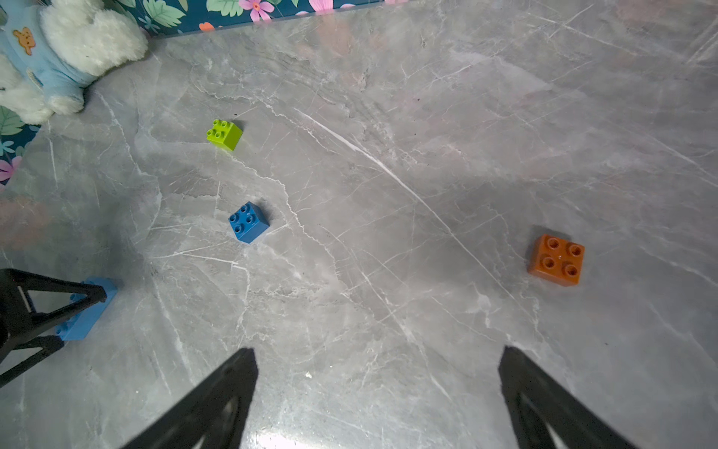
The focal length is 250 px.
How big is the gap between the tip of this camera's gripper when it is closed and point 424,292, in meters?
0.15

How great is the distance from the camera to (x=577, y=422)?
0.06 metres

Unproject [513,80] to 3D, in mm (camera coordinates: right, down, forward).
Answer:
(165, -149, 291)

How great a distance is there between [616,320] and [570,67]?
0.25m

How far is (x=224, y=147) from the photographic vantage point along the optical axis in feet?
1.15

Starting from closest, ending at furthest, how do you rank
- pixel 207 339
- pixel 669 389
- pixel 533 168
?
pixel 669 389
pixel 533 168
pixel 207 339

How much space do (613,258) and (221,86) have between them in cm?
54.8

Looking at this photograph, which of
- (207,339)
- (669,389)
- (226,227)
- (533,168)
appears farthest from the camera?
(226,227)

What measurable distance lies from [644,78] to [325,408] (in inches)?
17.29

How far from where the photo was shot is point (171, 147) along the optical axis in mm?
392

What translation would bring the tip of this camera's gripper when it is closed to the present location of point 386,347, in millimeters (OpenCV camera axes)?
(14, 61, 138)

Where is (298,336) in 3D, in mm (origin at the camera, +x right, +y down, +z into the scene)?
(-73, 112, 255)

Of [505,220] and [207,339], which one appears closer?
[505,220]

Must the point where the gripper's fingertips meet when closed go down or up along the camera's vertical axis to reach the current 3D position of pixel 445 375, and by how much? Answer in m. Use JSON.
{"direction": "down", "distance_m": 0.075}

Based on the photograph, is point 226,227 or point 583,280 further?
point 226,227

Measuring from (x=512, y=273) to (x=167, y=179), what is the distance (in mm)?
466

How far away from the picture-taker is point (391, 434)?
0.21 meters

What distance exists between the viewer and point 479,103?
29.1cm

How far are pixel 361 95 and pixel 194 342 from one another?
0.34 m

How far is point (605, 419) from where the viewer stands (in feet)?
0.61

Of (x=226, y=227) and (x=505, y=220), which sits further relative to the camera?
(x=226, y=227)

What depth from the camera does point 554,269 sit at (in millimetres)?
207

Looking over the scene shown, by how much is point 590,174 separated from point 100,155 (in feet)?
2.30

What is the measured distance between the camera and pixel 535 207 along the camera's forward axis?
24.2 cm

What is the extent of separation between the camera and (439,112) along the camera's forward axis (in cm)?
30.0

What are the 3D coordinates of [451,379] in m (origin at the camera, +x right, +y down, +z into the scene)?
(0.068, 0.128, 0.214)

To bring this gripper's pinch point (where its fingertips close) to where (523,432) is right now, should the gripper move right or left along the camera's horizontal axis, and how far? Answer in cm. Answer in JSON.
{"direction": "right", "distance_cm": 4.8}
